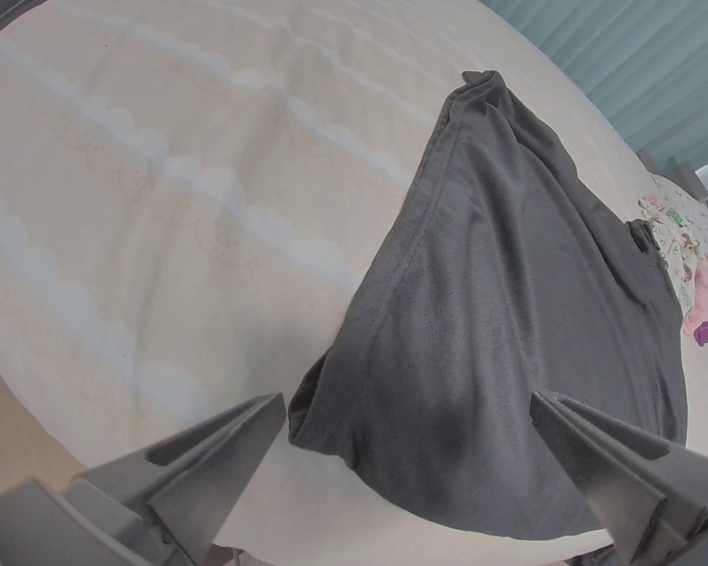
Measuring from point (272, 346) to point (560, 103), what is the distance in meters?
0.685

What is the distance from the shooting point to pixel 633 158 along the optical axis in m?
0.663

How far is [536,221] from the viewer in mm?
187

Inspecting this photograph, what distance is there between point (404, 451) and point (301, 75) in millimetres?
228

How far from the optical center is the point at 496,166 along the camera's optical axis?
7.32 inches

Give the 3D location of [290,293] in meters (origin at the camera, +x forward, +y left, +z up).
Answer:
(0.114, 0.027, -0.005)

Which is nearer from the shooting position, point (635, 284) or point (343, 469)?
point (343, 469)

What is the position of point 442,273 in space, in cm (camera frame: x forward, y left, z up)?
(13.6, -4.6, 0.5)

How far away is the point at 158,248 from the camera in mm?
101

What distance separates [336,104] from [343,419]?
18.1cm

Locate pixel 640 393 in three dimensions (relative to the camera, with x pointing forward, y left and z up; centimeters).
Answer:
(16.6, -28.1, -12.2)

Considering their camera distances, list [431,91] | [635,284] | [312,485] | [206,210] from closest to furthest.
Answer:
[312,485]
[206,210]
[431,91]
[635,284]

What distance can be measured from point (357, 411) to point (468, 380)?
5.7cm

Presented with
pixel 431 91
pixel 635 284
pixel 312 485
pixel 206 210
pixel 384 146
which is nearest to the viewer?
pixel 312 485

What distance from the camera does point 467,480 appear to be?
0.104 meters

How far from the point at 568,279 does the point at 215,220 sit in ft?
0.806

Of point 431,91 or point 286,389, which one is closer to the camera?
point 286,389

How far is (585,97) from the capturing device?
0.660 meters

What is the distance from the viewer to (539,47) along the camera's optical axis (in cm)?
85.5

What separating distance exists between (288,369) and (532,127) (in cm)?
31.9

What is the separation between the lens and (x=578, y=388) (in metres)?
0.141

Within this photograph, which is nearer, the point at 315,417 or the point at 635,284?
the point at 315,417

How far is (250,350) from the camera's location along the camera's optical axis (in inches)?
4.02
